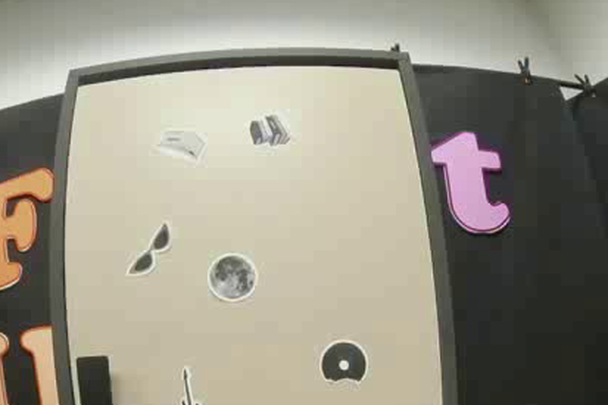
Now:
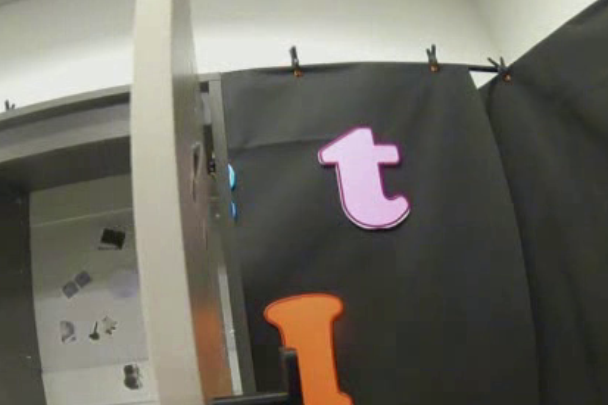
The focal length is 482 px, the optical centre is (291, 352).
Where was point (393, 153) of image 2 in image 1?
[496, 160]
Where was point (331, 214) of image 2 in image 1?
[439, 215]
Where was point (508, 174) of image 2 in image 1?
[595, 188]
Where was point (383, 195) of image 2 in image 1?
[487, 200]
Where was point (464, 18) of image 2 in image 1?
[533, 32]
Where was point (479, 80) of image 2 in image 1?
[566, 95]
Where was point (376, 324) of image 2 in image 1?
[476, 327]
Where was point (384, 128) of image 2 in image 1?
[487, 135]
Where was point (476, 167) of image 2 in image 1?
[569, 179]
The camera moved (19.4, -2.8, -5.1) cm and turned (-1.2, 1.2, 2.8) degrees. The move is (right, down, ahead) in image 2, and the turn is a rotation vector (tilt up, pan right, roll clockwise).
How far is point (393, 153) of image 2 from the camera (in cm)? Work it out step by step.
Match in image 1: (496, 160)
Lens distortion: too large to triangulate
Depth ≈ 103.9 cm
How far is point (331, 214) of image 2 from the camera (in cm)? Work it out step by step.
Match in image 1: (439, 215)
Lens distortion: too large to triangulate
Depth ≈ 103.6 cm
